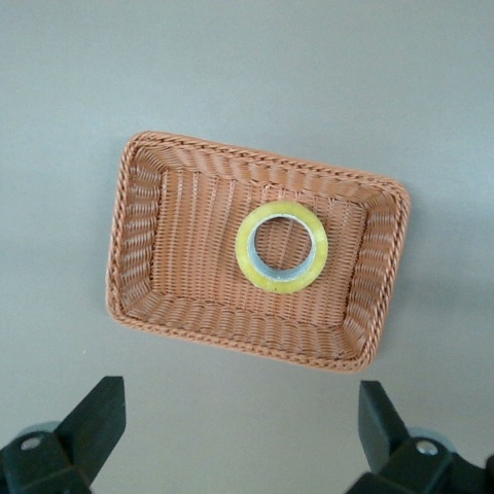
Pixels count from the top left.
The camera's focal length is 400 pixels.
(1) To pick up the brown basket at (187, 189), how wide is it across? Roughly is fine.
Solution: 24 cm
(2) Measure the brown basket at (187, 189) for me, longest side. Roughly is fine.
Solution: 34 cm
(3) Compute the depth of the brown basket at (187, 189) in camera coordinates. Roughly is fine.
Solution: 53 cm
